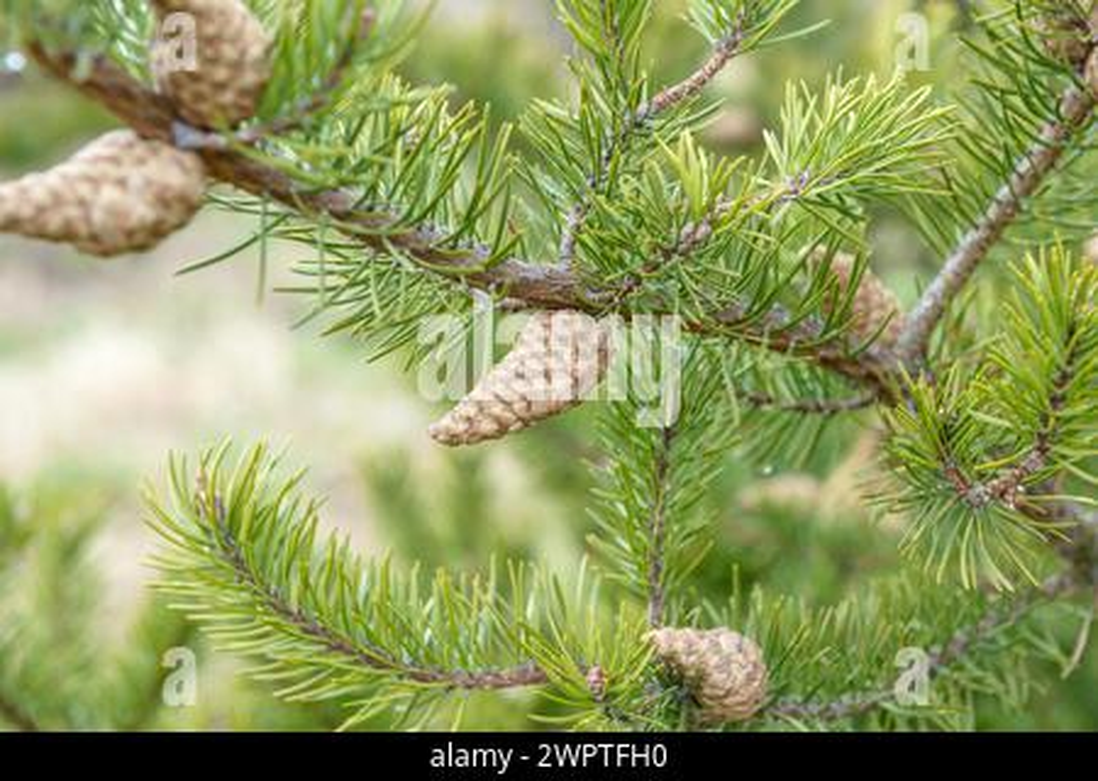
The pine cone at column 533, row 379 appears at a camera distance of 43cm.
As for the spot at pixel column 569, row 252 and the spot at pixel column 972, row 633, the farther away is the spot at pixel column 972, row 633.
The pine branch at column 430, row 250 has a depth from the camera of 43cm.
In this image, the depth of the spot at pixel column 423, row 608 is roughly 49cm.
